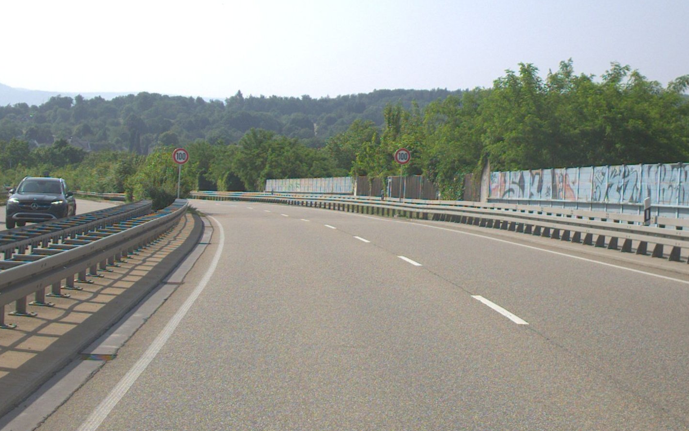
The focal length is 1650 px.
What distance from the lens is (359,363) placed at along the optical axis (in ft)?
45.4

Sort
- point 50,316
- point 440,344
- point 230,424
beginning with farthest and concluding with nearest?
point 50,316, point 440,344, point 230,424

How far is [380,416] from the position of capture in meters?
10.8

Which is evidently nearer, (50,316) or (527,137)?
(50,316)

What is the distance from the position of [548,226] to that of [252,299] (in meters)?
25.7

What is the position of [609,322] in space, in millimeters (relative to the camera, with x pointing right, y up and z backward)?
(2900, -1159, -18154)

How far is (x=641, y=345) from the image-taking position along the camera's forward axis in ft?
51.1

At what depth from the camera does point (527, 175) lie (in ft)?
215

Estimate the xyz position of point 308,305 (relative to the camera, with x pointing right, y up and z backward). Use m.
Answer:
(-0.44, -1.08, -19.95)

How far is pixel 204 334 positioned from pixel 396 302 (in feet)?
15.4

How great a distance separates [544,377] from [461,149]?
67.0 m

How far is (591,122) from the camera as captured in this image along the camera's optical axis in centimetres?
6498

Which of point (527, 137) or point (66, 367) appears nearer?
point (66, 367)

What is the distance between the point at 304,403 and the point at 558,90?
59959 millimetres

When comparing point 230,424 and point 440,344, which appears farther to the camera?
point 440,344

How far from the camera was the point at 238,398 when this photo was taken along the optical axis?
38.2 feet

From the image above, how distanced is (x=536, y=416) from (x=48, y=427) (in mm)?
3160

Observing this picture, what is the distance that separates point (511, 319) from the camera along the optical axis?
18220 mm

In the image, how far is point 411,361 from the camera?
46.2ft

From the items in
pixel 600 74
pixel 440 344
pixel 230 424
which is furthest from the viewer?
pixel 600 74

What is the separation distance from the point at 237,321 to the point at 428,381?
17.8 feet

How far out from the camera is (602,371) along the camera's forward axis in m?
13.5

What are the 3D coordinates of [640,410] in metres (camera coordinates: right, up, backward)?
(2.00, -1.31, -11.17)
